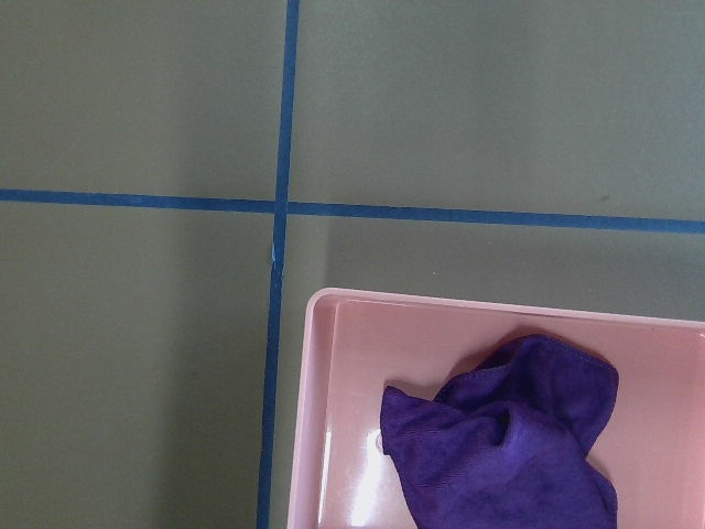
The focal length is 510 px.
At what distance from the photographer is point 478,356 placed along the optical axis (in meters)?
0.408

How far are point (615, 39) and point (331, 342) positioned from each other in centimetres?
33.6

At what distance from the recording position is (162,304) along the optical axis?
16.66 inches

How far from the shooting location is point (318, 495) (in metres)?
0.407

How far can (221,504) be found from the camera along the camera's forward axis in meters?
0.417

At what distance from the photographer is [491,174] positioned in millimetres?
414

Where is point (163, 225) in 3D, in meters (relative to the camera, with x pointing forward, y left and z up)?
(0.424, 0.158, 0.031)

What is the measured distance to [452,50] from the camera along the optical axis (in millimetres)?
417

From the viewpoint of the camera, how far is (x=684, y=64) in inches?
16.12

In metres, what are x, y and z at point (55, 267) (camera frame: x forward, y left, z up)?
(0.427, 0.251, -0.004)

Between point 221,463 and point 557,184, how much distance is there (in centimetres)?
35.6

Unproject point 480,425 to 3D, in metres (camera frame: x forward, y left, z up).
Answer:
(0.357, -0.089, -0.114)

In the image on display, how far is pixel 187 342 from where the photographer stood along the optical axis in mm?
422

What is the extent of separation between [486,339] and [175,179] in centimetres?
28.7

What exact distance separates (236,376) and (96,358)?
119 mm

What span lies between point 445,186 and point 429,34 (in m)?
0.126

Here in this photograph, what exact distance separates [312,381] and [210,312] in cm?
12.6

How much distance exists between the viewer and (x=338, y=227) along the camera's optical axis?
41.9 cm
